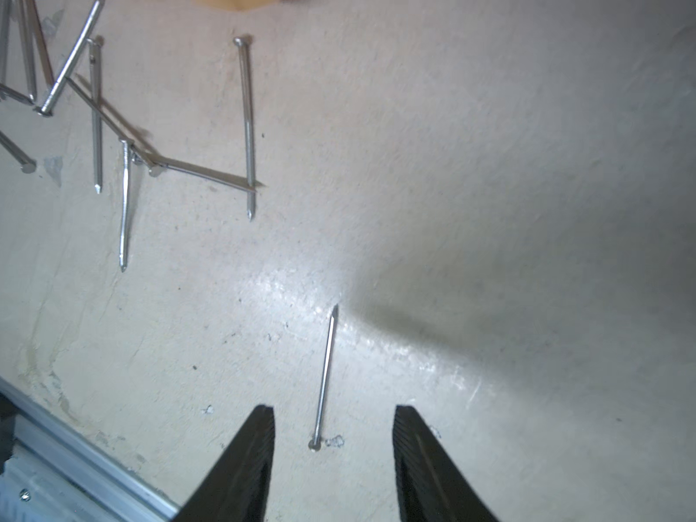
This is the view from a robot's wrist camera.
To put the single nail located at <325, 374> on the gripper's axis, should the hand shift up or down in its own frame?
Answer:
Down.
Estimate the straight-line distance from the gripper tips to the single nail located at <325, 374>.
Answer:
Approximately 2.3 in.
